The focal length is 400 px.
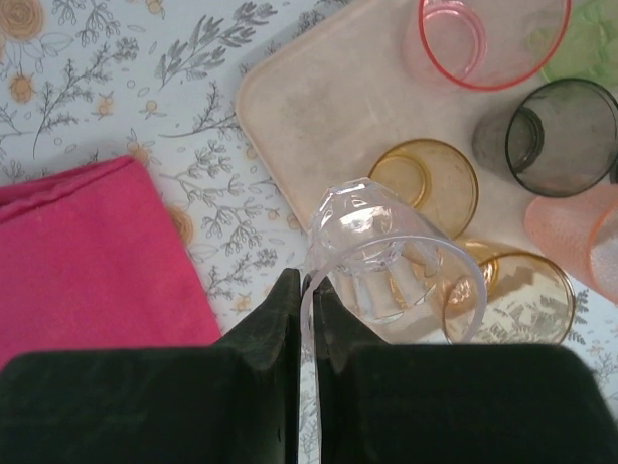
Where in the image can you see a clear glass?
(388, 270)

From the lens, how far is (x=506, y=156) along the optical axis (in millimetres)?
249

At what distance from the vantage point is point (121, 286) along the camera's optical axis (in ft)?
1.056

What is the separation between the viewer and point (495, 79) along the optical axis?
310 millimetres

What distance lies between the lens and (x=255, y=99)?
31.4 centimetres

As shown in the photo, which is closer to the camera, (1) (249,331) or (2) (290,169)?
(1) (249,331)

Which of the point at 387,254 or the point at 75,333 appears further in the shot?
the point at 75,333

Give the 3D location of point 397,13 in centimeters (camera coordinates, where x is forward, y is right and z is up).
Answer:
(29.9, 6.7, 16.7)

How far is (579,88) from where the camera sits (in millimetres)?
245

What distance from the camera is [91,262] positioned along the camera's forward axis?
311mm

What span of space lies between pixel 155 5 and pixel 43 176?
0.558 ft

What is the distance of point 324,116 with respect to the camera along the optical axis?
31.6 cm

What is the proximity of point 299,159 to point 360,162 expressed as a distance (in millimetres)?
50

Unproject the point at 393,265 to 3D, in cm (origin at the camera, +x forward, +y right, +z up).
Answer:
(19.3, 4.1, -1.6)

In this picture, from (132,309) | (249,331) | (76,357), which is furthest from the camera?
(132,309)

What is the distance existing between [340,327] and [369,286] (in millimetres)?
107

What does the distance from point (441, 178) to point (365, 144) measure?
69 mm

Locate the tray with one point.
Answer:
(327, 109)

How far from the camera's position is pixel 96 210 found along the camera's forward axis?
303mm
